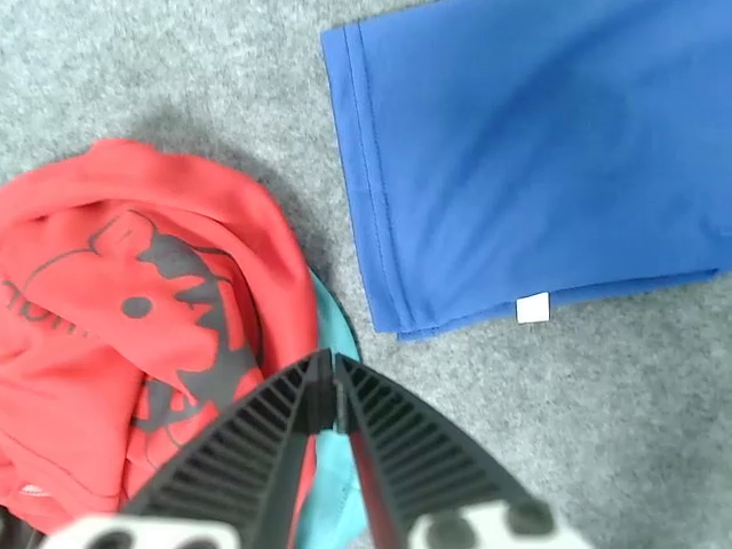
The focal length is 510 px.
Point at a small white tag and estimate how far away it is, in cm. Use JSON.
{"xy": [532, 308], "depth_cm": 24.6}
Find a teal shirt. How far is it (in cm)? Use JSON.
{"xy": [329, 323], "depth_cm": 25.3}
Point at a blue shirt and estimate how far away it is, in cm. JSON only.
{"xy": [549, 149], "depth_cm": 23.5}
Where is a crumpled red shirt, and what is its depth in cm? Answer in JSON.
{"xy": [114, 297], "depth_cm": 19.7}
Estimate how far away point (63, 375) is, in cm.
21.3
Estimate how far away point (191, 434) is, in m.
0.200
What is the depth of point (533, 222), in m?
0.240
